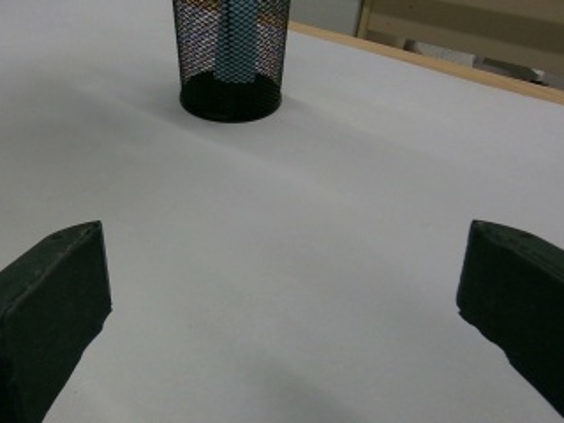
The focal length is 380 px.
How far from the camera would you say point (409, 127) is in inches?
11.85

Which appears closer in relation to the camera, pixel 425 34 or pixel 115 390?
pixel 115 390

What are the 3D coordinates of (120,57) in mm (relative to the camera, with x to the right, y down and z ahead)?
(-159, -152, 364)

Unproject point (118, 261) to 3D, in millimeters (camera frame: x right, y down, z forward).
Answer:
(-80, 25, 182)

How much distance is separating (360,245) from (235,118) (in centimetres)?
14.1

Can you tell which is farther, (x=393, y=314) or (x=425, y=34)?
(x=425, y=34)

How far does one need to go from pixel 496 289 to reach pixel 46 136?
27.8cm

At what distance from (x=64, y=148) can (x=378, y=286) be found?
0.21m

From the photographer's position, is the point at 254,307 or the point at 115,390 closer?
the point at 115,390

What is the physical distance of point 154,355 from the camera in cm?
15.0

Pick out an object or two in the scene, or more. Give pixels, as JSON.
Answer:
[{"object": "mesh cup", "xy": [233, 53]}]

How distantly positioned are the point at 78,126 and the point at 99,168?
0.06 metres

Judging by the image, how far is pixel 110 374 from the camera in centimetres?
14.2

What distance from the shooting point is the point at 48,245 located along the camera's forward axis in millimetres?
75

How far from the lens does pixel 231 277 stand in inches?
7.15

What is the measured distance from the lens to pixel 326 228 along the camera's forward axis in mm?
212

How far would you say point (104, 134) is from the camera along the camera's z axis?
0.26m

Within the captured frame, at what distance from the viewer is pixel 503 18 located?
1.21 metres
